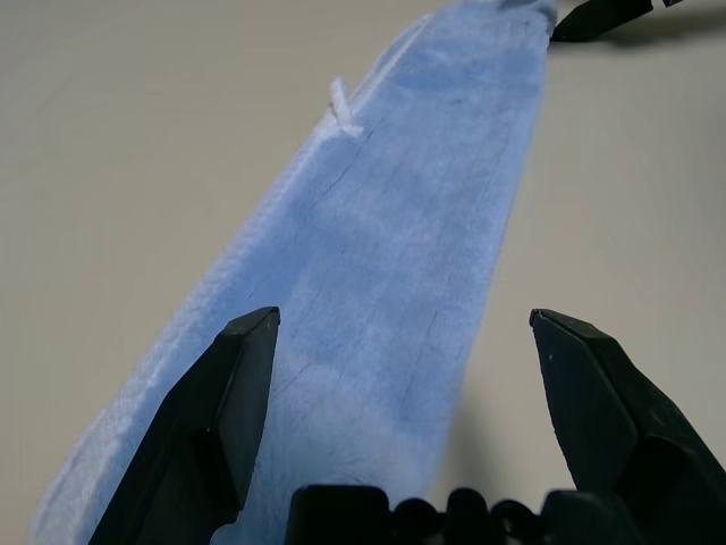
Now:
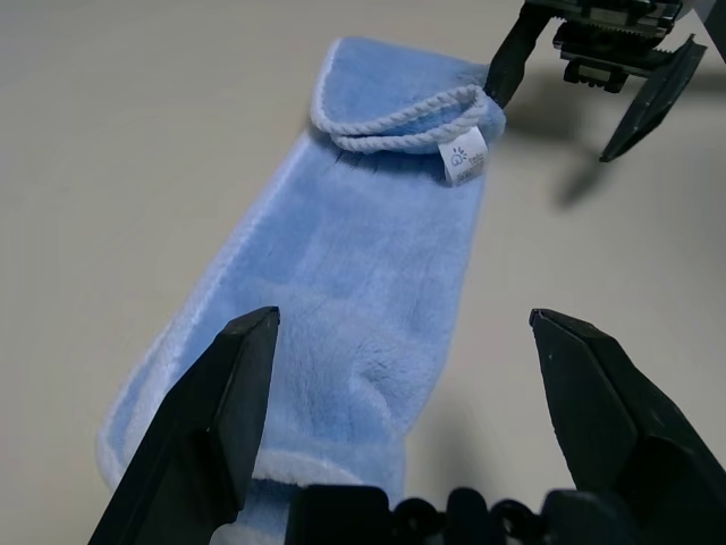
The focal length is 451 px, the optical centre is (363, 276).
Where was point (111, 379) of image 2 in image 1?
[57, 440]
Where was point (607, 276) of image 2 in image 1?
[658, 345]
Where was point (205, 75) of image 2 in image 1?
[211, 65]
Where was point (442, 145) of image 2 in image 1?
moved
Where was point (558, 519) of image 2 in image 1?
on the gripper
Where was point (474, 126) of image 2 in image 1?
moved
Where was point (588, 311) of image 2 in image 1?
hidden
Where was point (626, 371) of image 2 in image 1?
on the gripper
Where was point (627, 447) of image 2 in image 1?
on the gripper
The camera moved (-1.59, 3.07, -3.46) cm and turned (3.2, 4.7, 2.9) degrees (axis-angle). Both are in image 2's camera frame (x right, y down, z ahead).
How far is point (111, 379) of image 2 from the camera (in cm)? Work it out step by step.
In image 1: (57, 440)
Lens distortion: small
Without the rotation = (57, 440) rotated by (-3.2, -4.7, -2.9) degrees = (2, 498)
Shift in y = 498 - 379 = 119 px
Pixels from centre = 498 - 276 = 222 px
Depth = (focal length × move down - pixels from centre × move ahead) / shift = (451 × 3.07 - 222 × (-3.46)) / 119 = (1384.57 - (-768.12)) / 119 = 2152.69 / 119 = 18.1 cm
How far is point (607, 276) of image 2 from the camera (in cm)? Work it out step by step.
In image 1: (658, 345)
Lens distortion: small
Without the rotation = (658, 345) rotated by (-3.2, -4.7, -2.9) degrees = (614, 353)
Shift in y = 353 - 276 = 77 px
Pixels from centre = 353 - 276 = 77 px
Depth = (focal length × move down - pixels from centre × move ahead) / shift = (451 × 3.07 - 77 × (-3.46)) / 77 = (1384.57 - (-266.42)) / 77 = 1650.99 / 77 = 21.4 cm
